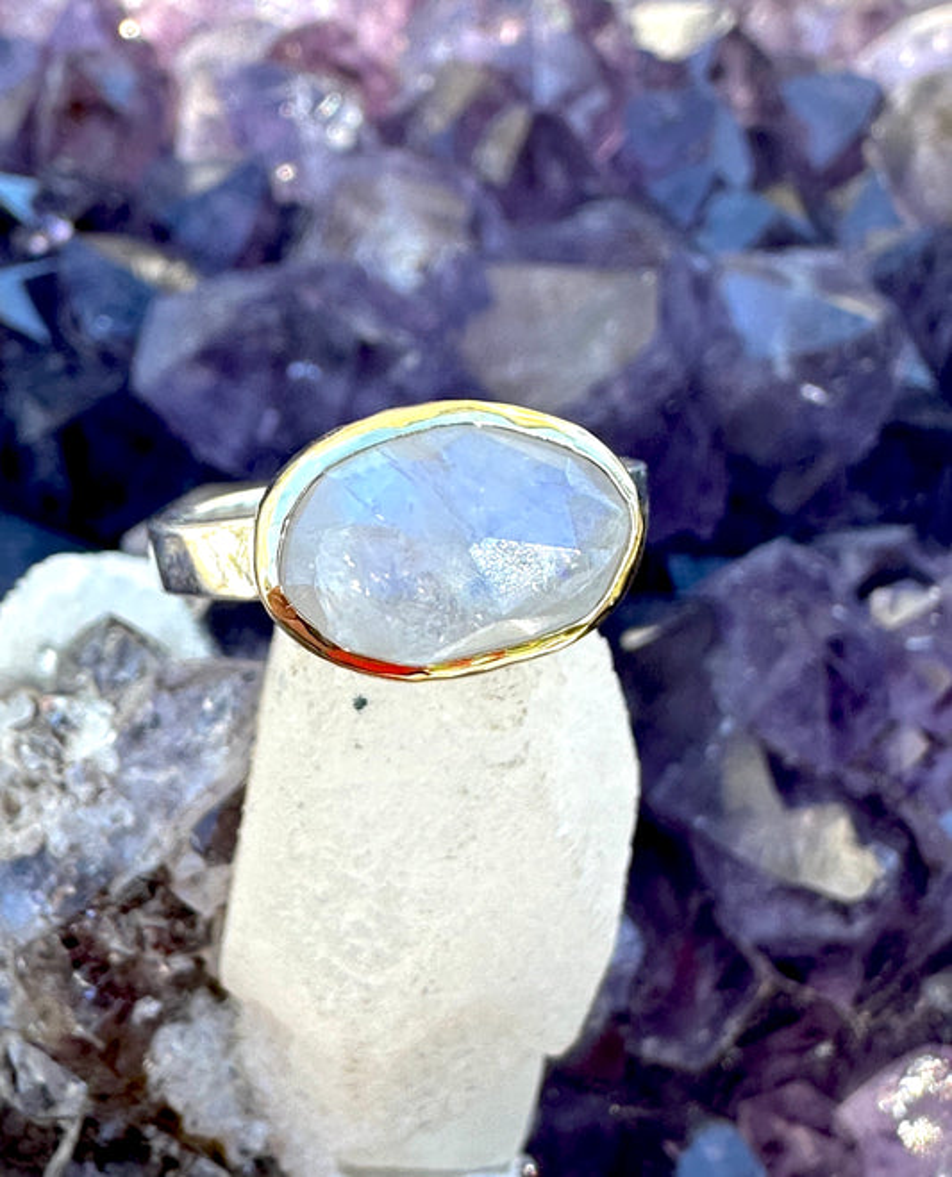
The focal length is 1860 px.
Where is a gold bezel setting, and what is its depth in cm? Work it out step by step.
Position in the image: (408, 425)
Endpoints: (254, 547), (640, 500)
Span in pixels = √((640 - 254)² + (547 - 500)²) = 389 px
Actual span ≈ 1.5 cm
Distance from the camera = focal length · actual span / span in pixels = 1860 · 1.5 / 389 = 7.2 cm
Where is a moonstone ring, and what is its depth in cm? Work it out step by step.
Position in the image: (422, 540)
Endpoints: (158, 558), (643, 525)
Span in pixels = √((643 - 158)² + (558 - 525)²) = 486 px
Actual span ≈ 1.9 cm
Distance from the camera = focal length · actual span / span in pixels = 1860 · 1.9 / 486 = 7.3 cm
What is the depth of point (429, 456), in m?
0.071
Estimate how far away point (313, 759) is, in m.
0.083
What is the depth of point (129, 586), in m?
0.095
